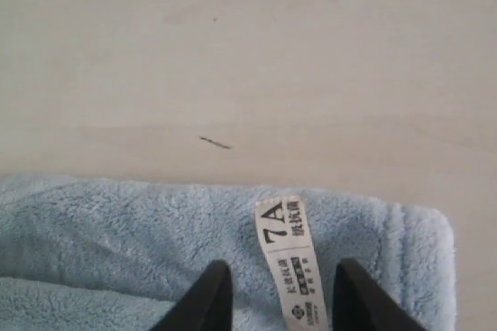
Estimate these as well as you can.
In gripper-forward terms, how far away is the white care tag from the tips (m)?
roughly 0.054 m

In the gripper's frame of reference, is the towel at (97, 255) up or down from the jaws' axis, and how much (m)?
down 0.041 m

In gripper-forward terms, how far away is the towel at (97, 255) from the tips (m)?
roughly 0.090 m

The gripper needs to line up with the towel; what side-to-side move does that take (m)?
left 0.089 m

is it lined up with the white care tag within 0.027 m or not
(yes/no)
yes

